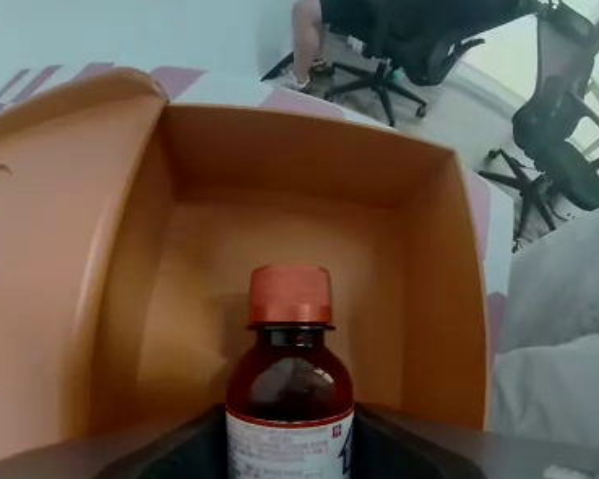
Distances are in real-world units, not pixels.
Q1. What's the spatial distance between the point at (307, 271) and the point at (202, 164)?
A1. Around 0.081 meters.

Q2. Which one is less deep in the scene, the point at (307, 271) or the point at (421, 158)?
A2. Going with the point at (307, 271).

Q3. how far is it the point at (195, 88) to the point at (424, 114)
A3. Close to 1.725 meters.

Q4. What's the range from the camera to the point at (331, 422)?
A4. Somewhere near 0.065 meters.

